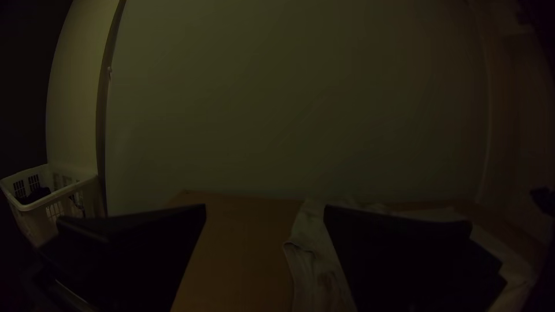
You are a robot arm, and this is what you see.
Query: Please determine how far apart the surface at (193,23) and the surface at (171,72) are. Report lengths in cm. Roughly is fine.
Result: ~17 centimeters
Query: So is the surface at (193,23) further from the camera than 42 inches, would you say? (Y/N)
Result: N
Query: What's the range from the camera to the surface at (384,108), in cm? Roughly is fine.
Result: ~53 centimeters
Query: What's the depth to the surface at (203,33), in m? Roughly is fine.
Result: ~0.48 meters
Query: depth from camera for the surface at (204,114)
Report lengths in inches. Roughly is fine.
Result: ~21 inches
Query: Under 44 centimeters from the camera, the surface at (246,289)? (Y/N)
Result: Y
